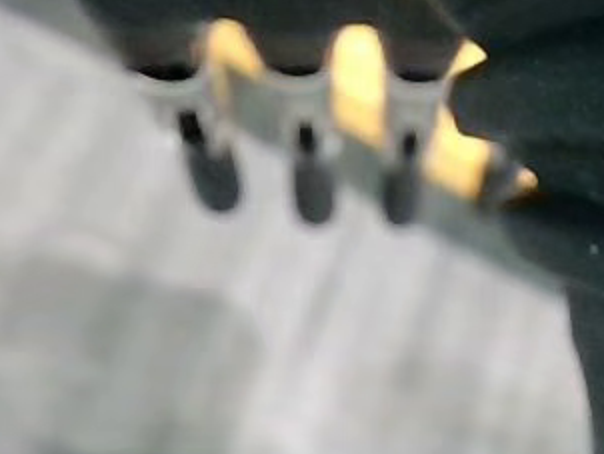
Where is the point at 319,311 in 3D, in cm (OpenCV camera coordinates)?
(1.9, 8.8, 62.7)

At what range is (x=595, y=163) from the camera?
6.5 centimetres

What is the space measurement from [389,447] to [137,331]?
0.28 meters

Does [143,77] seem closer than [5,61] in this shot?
Yes

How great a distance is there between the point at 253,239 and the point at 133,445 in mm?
235

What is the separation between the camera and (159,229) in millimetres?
610

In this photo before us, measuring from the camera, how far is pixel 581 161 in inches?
2.64

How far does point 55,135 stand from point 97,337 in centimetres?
20.0

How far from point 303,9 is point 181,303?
0.50 metres

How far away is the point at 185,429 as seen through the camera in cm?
54.2

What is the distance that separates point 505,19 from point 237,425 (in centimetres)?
53.8

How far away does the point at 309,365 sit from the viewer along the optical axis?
60.1cm

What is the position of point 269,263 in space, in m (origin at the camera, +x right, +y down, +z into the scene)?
(-0.033, 0.038, 0.631)

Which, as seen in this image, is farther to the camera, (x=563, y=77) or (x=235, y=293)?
(x=235, y=293)

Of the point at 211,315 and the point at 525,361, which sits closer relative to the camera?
the point at 211,315

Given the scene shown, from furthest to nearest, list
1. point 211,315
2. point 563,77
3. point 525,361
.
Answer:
point 525,361, point 211,315, point 563,77

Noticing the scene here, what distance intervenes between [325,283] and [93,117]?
0.28m

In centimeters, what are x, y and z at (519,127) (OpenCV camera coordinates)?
(2.4, -1.1, 7.0)

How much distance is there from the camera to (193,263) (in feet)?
1.99

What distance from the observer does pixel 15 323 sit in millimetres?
538

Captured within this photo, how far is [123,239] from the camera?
596mm

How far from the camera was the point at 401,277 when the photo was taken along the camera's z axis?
0.67m

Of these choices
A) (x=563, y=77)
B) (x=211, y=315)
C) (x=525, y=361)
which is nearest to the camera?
(x=563, y=77)
